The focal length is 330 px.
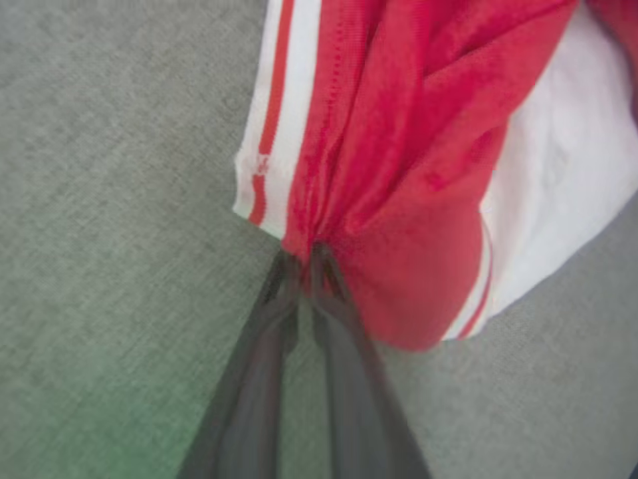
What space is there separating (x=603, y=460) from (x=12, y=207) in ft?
0.72

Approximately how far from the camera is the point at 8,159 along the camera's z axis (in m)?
0.08

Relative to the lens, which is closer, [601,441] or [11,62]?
[11,62]

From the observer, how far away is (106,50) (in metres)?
0.08

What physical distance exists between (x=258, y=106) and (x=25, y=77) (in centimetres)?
6.0

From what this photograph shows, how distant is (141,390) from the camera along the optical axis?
8.3cm

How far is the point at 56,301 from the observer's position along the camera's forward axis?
7.9 centimetres

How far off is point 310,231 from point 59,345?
6.9cm

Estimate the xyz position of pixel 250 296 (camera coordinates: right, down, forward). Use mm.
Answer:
(-19, 15, 87)

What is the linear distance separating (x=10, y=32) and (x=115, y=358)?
8.8 cm

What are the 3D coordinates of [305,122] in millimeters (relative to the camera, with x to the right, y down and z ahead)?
(-4, -31, 85)

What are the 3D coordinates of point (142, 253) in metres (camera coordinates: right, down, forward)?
(-0.045, 0.003, 0.083)

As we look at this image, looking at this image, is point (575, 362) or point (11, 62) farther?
point (575, 362)

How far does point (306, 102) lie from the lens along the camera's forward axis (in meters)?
0.09

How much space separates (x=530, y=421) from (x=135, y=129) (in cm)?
16.1

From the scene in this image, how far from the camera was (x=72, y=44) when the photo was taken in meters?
0.08

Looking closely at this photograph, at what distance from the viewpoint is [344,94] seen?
86 millimetres

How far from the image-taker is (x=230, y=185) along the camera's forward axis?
0.284 feet

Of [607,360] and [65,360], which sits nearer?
[65,360]

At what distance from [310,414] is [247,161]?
0.07 m

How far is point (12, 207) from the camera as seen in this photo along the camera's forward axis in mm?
77
